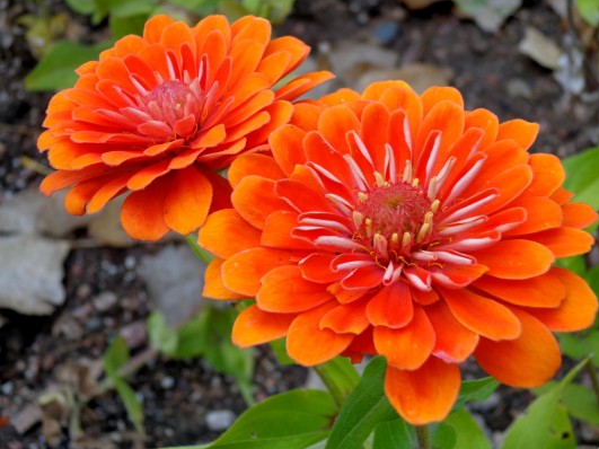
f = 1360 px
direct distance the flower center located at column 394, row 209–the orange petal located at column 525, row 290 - 1.3 inches
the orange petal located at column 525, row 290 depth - 10.4 inches
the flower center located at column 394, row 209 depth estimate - 11.0 inches
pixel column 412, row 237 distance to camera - 11.0 inches
